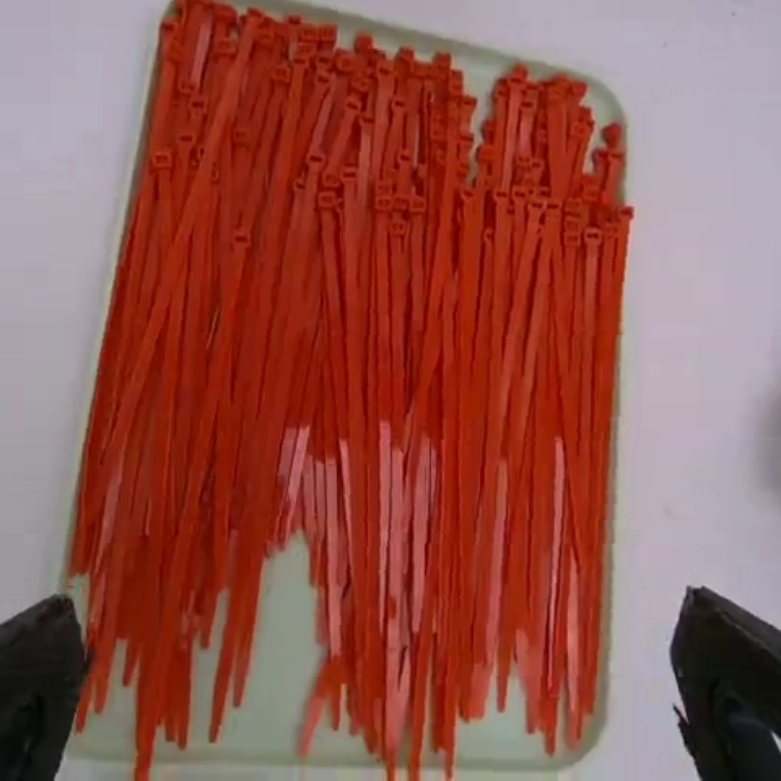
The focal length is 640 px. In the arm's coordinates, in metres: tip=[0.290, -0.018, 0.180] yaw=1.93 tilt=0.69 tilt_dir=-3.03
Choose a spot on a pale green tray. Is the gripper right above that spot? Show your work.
Pale green tray: pixel (267, 619)
Where the gripper would land: (288, 561)
Gap right in the image: about -0.009 m
Gap up in the image: about -0.026 m
Image right, in the arm's axes = (cos(yaw), sin(yaw)) = (cos(1.93), sin(1.93)) = (-0.352, 0.936)
Image up, in the arm's axes = (-sin(yaw), cos(yaw)) = (-0.936, -0.352)
Move = gap right * image right + gap up * image up = -0.009 * (-0.352, 0.936) + (-0.026) * (-0.936, -0.352) = (0.028, 0.001) m
New position = tip + move = (0.290, -0.018) + (0.028, 0.001) = (0.318, -0.017) m
Distance to move = sqrt(0.028^2 + 0.001^2) = 0.028 m
Lined up (within 0.02 m)? 0.028 >= 0.02, so no
